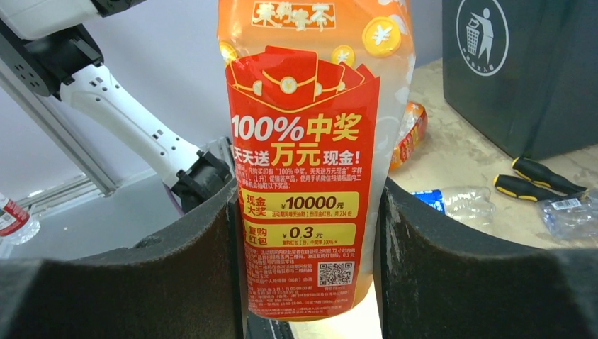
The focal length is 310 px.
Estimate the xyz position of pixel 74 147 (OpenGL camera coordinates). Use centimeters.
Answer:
(-51.1, 5.1, -70.2)

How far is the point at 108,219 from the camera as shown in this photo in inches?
26.89

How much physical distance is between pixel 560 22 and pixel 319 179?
1.457 feet

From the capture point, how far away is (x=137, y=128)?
446 mm

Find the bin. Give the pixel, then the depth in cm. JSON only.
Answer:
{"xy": [522, 70], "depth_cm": 42.1}

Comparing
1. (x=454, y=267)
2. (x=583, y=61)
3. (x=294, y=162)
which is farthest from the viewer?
(x=583, y=61)

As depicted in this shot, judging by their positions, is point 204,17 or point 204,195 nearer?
point 204,195

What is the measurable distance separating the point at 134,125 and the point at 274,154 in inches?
16.38

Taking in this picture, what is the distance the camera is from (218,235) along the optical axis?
0.096m

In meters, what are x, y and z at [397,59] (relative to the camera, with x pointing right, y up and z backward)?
(0.031, 0.034, -0.096)

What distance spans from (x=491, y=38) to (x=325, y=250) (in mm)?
485

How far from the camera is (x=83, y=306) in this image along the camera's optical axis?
4.4 cm

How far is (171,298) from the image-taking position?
0.218ft

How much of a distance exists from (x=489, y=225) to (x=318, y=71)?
0.470 m

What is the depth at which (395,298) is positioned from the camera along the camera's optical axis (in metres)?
0.098

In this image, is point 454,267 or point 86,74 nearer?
point 454,267

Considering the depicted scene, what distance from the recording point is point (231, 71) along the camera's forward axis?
0.306 feet

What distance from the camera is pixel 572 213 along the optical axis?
410 millimetres
